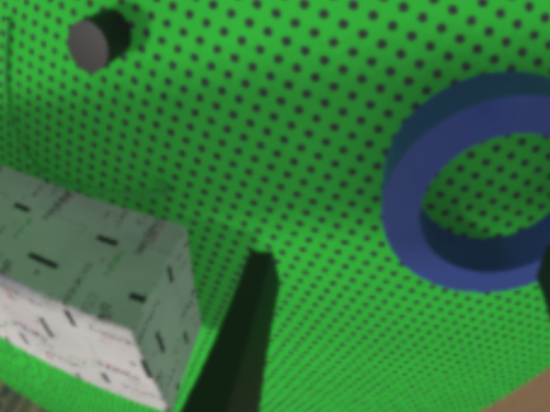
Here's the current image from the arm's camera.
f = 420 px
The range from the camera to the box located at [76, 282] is 0.20 metres.
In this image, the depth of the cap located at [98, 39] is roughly 0.15 metres.
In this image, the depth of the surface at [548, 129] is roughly 0.13 metres.
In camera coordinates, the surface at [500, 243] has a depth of 0.19 metres.
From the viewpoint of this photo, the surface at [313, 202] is 0.20 metres away.
